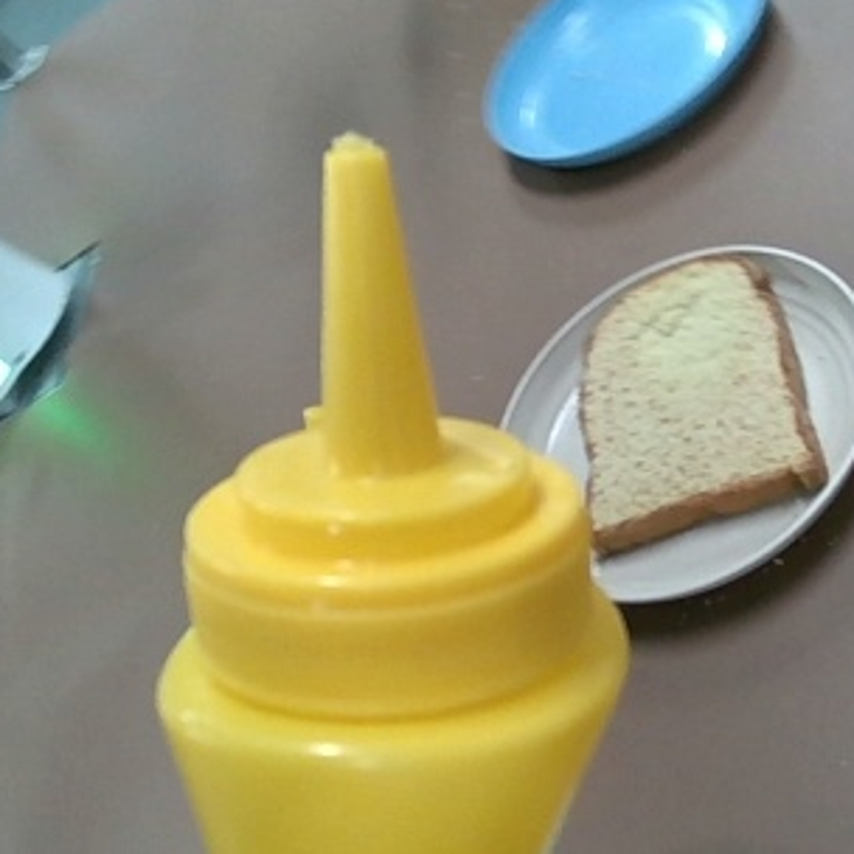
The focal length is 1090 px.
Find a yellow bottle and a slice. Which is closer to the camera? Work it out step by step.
Yellow bottle: at (397, 672), depth ~ 8.6 cm
Slice: at (698, 422), depth ~ 50.8 cm
Depths: 8.6 < 50.8
Answer: yellow bottle
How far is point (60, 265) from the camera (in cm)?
106.4
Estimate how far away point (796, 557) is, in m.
0.47
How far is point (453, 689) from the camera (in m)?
0.09
